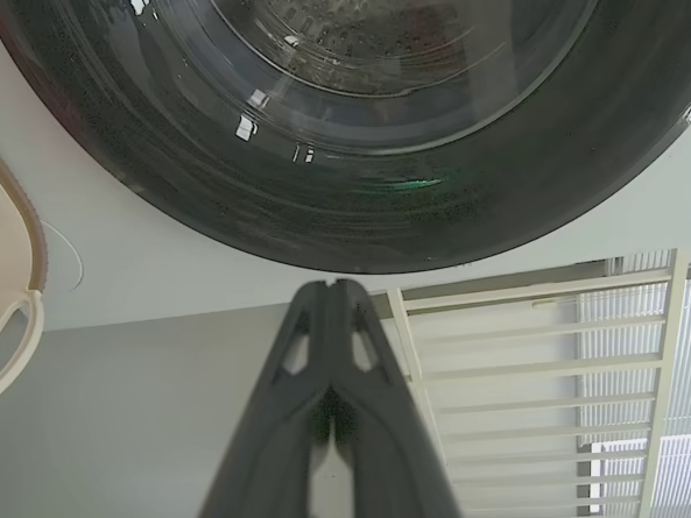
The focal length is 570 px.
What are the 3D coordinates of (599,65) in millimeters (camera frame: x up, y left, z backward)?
(125, -166, -358)

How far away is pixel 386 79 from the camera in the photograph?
1.424 ft

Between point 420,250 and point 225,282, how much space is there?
217mm

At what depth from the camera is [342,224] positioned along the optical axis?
1.457 feet

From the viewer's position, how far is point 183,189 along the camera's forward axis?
1.426 feet

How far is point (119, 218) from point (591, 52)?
1.322 ft

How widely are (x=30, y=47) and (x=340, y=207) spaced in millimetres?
244

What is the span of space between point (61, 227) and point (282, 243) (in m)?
0.222

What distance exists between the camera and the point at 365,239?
43.5cm

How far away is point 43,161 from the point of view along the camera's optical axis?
468 mm

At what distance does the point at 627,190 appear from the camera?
0.460m

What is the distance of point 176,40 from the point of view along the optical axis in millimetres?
422

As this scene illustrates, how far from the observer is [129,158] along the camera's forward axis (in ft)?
1.368

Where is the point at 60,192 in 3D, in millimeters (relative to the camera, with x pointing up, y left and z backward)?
(57, 248, -489)

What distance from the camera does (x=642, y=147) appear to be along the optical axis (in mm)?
349

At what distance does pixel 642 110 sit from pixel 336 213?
22.5cm

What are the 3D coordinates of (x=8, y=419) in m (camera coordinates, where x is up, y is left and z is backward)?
(-0.180, 0.377, -0.650)
